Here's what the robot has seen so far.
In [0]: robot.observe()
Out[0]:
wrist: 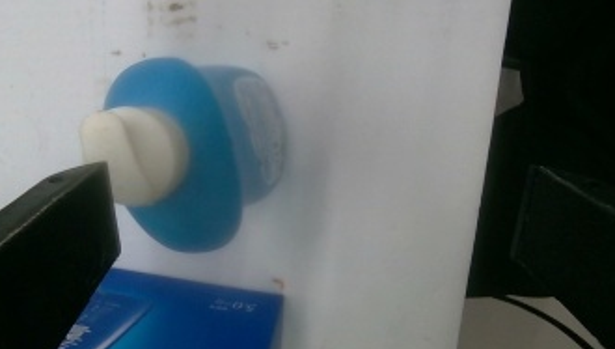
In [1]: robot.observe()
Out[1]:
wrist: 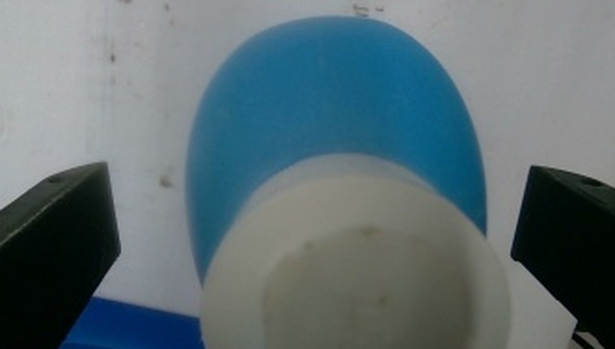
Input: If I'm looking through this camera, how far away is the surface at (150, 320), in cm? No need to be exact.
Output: Close to 24 cm.
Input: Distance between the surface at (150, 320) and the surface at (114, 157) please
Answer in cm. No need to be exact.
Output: roughly 10 cm
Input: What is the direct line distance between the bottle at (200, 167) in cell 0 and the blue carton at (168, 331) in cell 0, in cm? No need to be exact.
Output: The distance is about 17 cm.
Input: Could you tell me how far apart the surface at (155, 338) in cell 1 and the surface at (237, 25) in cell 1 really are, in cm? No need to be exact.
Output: Roughly 18 cm.
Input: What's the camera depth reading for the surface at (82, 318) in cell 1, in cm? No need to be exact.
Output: Close to 23 cm.
